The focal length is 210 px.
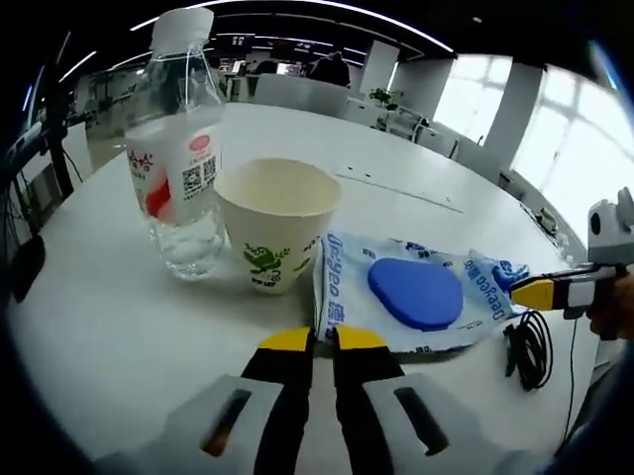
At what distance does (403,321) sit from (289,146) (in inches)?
14.22

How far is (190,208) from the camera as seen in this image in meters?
0.095

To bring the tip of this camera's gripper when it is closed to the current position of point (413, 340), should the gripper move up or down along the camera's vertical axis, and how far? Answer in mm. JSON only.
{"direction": "down", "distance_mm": 28}

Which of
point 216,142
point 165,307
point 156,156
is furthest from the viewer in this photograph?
point 165,307

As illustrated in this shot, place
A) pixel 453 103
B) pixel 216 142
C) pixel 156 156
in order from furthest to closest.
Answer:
pixel 453 103, pixel 216 142, pixel 156 156

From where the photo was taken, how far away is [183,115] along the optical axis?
0.066 m

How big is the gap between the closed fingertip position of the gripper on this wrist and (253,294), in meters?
0.054

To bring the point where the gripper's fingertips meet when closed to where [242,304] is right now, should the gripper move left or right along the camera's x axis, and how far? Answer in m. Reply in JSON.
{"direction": "left", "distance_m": 0.055}

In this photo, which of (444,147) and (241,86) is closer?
(444,147)

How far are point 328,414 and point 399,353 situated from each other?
0.230ft

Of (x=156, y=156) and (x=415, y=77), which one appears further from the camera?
(x=415, y=77)

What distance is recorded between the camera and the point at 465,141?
3.578ft

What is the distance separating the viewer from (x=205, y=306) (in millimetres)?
126

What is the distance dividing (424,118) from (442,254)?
330.0 cm

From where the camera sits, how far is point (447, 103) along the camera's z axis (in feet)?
9.654

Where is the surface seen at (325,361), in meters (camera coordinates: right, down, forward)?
(0.001, 0.082, 0.119)

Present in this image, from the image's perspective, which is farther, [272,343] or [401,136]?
[401,136]

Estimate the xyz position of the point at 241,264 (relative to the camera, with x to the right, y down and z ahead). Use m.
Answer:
(-0.053, 0.019, 0.128)

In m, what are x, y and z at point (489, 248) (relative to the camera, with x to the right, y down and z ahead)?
(0.305, 0.024, 0.294)

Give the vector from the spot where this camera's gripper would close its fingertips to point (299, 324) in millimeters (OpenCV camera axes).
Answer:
(-14, 11, 13)

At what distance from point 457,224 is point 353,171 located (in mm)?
211

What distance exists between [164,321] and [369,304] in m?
0.152

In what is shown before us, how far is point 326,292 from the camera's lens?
5.58 inches

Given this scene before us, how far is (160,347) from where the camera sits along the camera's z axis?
0.301ft

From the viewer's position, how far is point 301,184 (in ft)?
0.452

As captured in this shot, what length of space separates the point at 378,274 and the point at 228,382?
0.458 ft

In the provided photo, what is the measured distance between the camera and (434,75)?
10.322ft
